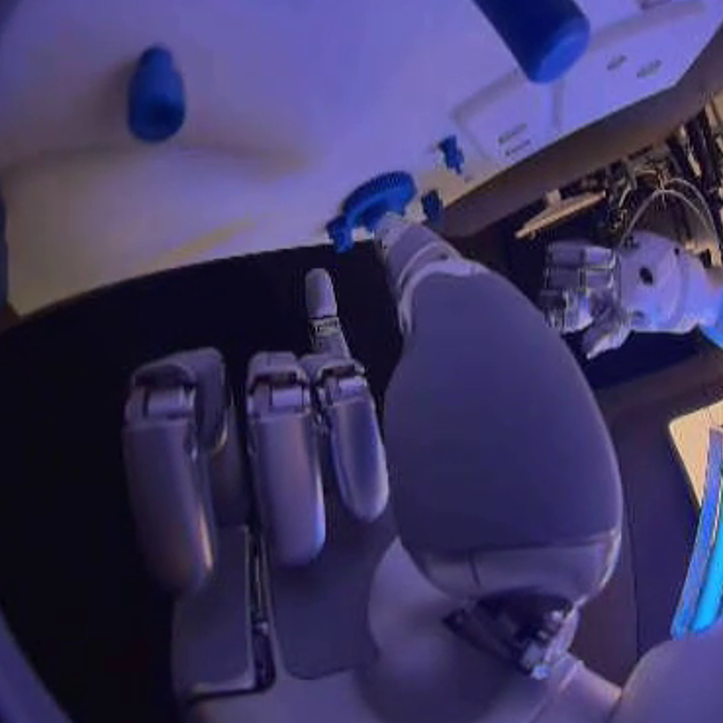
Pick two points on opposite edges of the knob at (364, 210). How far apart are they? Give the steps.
Actual span ≈ 7.4 cm
Edges: (329, 233), (412, 180)
Apparent span = √((412 − 329)² + (233 − 180)²) = 98 px
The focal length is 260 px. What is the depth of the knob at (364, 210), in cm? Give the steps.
Distance = focal length × actual span / apparent span = 260 × 7.4 / 98 = 19.6 cm
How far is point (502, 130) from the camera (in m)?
0.153
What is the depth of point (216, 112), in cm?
6.1
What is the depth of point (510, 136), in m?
0.167
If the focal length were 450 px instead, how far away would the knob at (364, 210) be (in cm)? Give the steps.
Distance = focal length × actual span / apparent span = 450 × 7.4 / 98 = 34.0 cm
